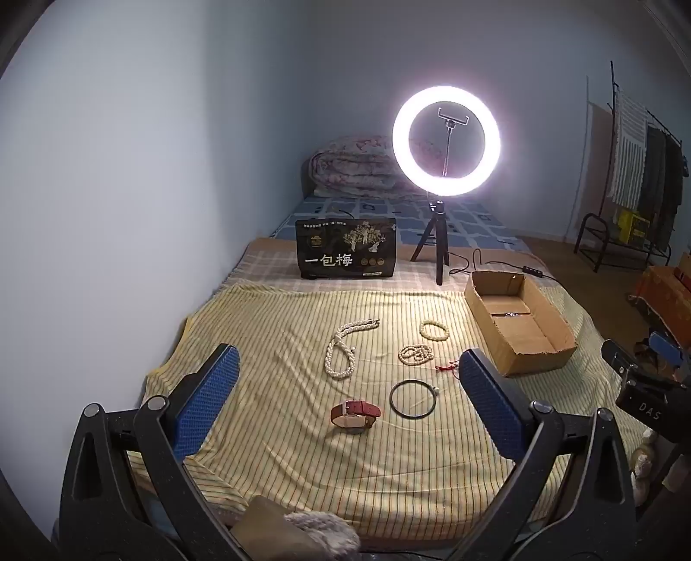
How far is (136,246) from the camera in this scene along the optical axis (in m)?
0.336

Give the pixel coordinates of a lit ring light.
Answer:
(446, 147)

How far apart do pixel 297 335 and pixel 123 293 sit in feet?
1.053

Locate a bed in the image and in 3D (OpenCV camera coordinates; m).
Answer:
[432,488], at (0.107, 0.267, 0.234)

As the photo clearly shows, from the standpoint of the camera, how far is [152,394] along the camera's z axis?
0.319 m

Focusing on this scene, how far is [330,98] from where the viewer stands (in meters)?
1.505

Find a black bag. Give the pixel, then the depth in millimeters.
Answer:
[345,252], 632 millimeters

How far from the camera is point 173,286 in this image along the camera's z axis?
0.443m

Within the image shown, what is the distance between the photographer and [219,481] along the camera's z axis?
0.749 feet

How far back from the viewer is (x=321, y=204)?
50.43 inches

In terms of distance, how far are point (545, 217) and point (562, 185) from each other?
0.341 metres

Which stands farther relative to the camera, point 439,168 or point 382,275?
point 382,275

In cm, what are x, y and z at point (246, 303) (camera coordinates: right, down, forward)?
(-21.6, 6.8, 55.0)

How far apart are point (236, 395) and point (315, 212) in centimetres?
94.1

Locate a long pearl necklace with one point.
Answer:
[342, 351]

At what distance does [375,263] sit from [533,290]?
0.396 meters

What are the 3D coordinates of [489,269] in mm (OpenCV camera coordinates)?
(419, -9, 703)

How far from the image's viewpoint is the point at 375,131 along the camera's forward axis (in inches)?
63.21

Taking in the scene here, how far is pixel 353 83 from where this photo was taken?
1440mm

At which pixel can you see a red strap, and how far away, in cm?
(355,414), 29.6 cm

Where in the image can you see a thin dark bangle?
(413, 397)

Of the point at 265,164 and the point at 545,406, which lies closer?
the point at 545,406

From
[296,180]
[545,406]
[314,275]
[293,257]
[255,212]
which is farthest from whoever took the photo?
[296,180]
